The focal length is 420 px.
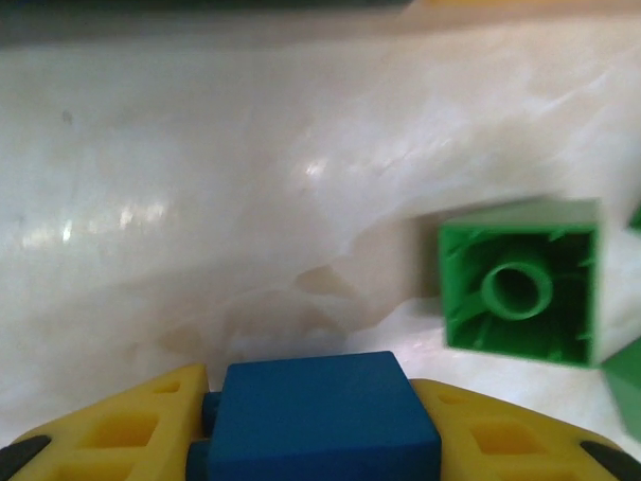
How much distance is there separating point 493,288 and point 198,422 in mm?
69

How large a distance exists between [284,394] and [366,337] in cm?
3.7

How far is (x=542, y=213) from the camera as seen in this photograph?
0.10 meters

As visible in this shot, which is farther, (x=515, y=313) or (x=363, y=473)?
(x=515, y=313)

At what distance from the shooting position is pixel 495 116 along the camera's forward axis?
4.14 inches

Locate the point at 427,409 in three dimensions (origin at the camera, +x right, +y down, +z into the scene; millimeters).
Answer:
(19, 30, 75)

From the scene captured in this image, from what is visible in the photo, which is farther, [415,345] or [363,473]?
[415,345]

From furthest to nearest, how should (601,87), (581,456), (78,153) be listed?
(601,87) → (78,153) → (581,456)

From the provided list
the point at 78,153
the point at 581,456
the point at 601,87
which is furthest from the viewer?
the point at 601,87

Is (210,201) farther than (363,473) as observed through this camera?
Yes

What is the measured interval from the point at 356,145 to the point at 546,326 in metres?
0.06

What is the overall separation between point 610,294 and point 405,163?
7.7 centimetres

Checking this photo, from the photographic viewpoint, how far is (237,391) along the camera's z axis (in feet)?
0.26

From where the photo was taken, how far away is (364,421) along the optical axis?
6.9 centimetres

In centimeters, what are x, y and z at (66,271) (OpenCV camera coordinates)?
(-5.6, 0.7, 9.0)

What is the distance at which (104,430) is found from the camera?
0.216 feet

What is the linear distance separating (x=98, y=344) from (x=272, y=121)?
0.07 metres

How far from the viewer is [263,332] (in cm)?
10.3

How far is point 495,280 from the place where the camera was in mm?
97

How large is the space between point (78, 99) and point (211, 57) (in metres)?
0.03

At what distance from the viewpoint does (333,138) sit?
97mm

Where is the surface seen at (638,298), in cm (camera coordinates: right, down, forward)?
(9.6, 1.8, 12.7)

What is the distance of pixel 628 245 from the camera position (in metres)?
0.12
